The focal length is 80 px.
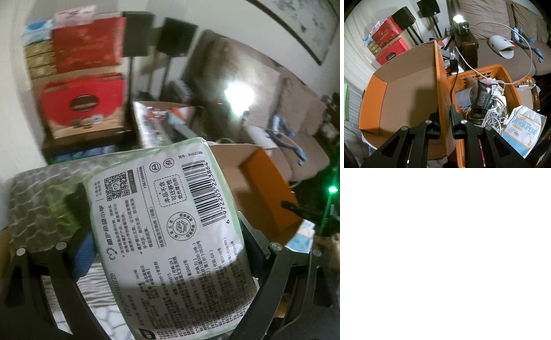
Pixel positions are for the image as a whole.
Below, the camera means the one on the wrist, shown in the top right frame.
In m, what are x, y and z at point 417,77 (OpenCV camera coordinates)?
(-0.098, -0.030, 0.263)

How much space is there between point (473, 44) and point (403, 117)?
396mm

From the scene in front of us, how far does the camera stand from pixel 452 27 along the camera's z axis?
70.2cm

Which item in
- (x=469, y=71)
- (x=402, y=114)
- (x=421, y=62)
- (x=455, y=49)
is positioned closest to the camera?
(x=402, y=114)

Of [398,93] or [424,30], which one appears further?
[424,30]

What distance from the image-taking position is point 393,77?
0.922 feet

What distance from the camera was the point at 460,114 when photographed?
0.093m

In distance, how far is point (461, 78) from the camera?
12.07 inches

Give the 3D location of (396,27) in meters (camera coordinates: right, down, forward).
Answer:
(-0.437, -0.520, 0.466)

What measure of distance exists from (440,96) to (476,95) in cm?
19.2

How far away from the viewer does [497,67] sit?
273 millimetres

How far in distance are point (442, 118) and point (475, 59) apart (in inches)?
14.62

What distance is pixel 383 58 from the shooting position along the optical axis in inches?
21.72

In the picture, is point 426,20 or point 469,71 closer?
point 469,71

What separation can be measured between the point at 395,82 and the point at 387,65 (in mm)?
88

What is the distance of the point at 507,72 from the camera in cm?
36.1

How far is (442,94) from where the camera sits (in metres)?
0.105
